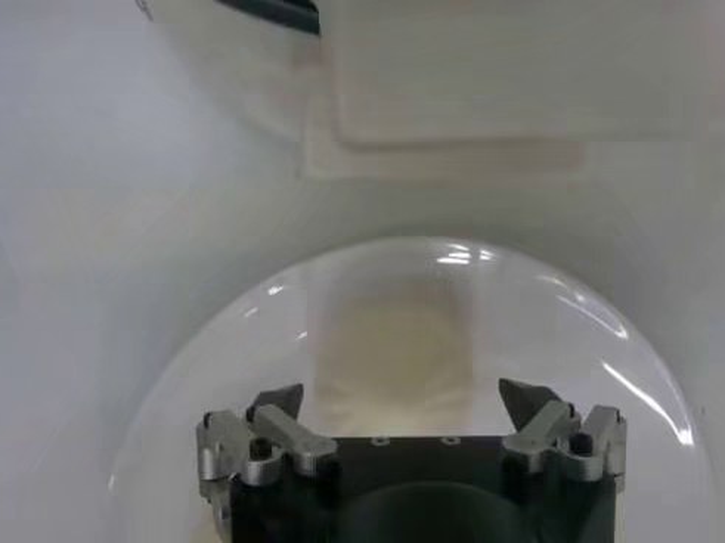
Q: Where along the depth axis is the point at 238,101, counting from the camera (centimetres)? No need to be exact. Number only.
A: 26
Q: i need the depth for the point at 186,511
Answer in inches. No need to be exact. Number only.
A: 10
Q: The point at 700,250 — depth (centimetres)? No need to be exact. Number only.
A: 27
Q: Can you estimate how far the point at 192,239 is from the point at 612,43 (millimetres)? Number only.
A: 257
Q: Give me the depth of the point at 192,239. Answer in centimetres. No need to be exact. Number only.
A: 26
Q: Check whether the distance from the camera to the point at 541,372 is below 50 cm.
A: yep
